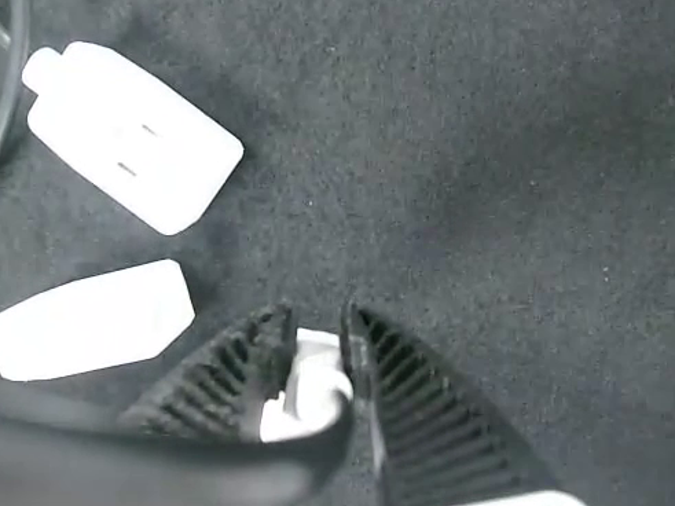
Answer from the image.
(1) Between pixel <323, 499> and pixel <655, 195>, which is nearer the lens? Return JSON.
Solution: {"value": "pixel <655, 195>"}
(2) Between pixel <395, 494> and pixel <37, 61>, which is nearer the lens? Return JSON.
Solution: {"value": "pixel <395, 494>"}
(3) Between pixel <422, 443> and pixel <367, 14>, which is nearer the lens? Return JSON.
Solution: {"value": "pixel <422, 443>"}
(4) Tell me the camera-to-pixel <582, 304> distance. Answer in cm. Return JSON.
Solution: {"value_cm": 18.2}
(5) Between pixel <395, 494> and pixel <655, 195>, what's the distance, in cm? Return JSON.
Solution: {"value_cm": 12.9}
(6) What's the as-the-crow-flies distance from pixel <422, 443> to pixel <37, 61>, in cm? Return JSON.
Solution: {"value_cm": 14.3}
